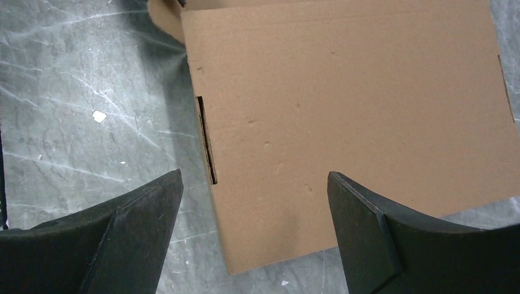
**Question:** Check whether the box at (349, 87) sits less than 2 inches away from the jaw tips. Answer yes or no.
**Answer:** no

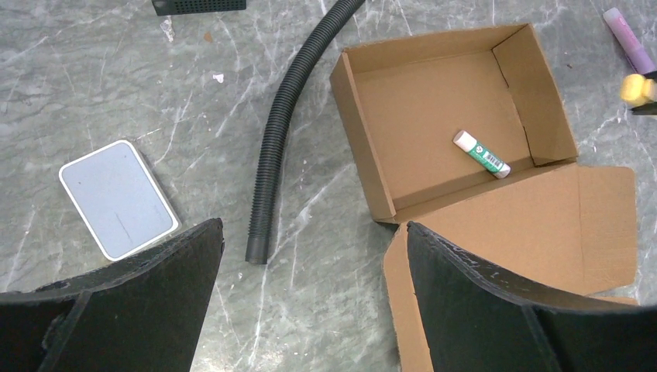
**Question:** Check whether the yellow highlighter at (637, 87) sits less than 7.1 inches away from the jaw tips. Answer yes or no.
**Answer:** no

